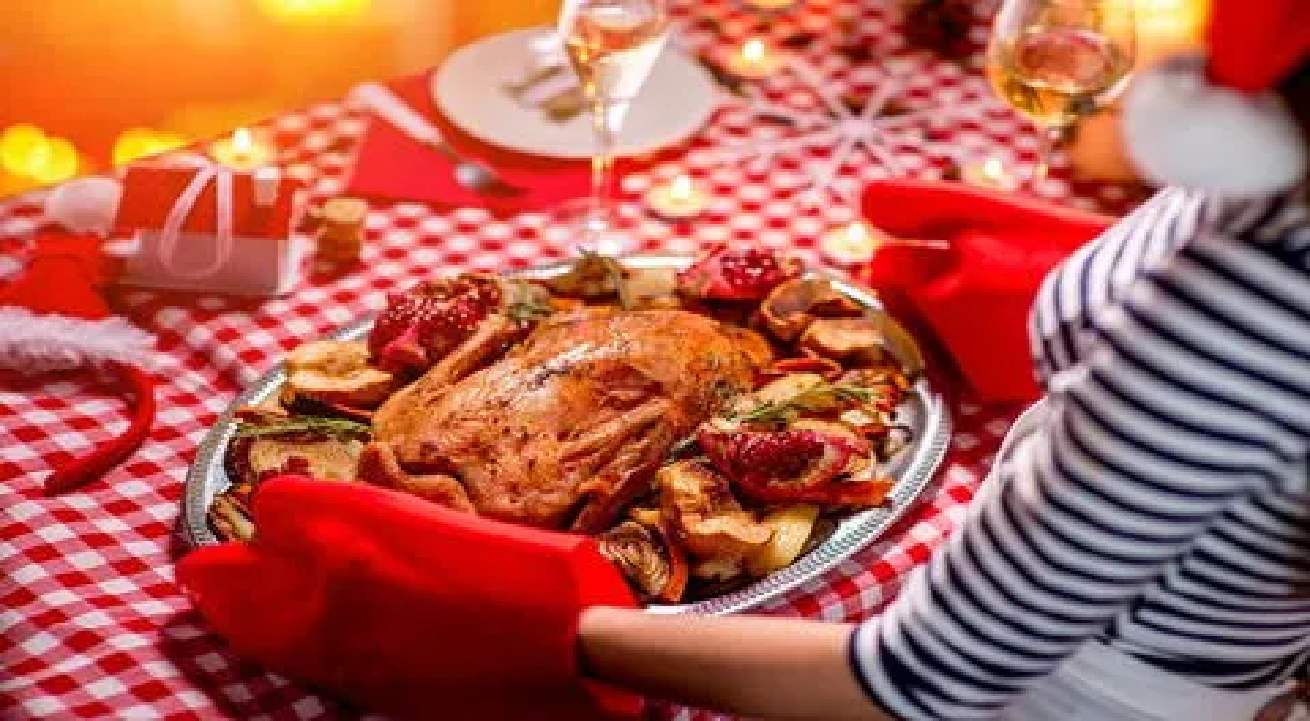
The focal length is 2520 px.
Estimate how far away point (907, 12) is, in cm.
206.8
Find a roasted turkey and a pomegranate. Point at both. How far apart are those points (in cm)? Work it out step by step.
Roasted turkey: pixel (558, 413), depth ≈ 144.2 cm
Pomegranate: pixel (792, 462), depth ≈ 142.4 cm
Difference in the image plane ≈ 13.6 cm
Depth difference = 144.2 - 142.4 = 1.8 cm
Straight-line distance = √(difference in the image plane² + depth difference²) = √(13.6² + 1.8²) = 13.7 cm
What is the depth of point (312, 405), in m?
1.50
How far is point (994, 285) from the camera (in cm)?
156.7
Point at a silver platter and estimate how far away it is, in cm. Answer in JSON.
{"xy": [746, 596], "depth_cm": 138.4}
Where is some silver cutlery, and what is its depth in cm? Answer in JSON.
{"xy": [429, 137], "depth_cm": 184.9}
